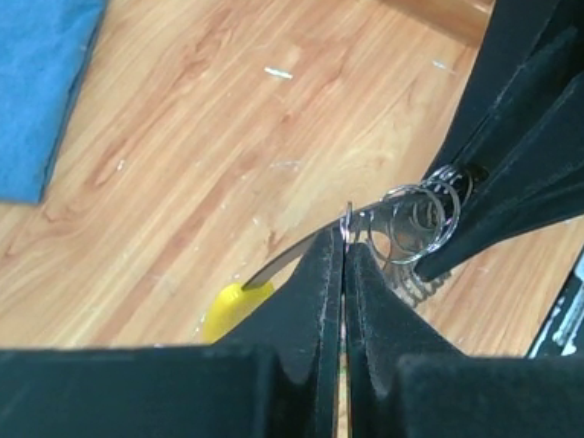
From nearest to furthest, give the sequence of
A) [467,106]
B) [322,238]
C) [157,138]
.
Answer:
1. [322,238]
2. [467,106]
3. [157,138]

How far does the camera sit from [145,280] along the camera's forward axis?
47.7 cm

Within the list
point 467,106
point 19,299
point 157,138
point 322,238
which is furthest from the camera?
point 157,138

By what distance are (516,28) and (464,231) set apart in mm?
59

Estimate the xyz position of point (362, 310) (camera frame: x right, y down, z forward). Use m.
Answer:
(0.011, 0.015, 0.098)

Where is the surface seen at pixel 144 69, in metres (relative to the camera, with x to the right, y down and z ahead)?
(-0.134, -0.136, 0.547)

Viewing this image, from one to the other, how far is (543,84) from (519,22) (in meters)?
0.022

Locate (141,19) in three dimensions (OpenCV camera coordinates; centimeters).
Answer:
(-14.3, -19.0, 56.8)

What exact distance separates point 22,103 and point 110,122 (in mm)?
74

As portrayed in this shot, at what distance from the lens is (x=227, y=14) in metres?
0.559

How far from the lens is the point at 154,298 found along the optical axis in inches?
18.51

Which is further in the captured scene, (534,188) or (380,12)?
(380,12)

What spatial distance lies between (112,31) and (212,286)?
10.66 inches

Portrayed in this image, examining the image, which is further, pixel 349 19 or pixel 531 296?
pixel 349 19

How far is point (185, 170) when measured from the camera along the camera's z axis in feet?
1.661

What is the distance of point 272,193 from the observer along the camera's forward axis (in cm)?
49.0

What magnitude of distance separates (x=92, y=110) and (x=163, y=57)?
0.080 meters

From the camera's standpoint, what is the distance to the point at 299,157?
0.499m

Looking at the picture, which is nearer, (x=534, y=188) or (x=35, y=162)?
(x=534, y=188)

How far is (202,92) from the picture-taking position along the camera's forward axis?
53.1 centimetres

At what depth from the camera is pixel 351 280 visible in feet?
0.375

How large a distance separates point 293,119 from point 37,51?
0.237 metres

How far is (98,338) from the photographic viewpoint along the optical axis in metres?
0.465
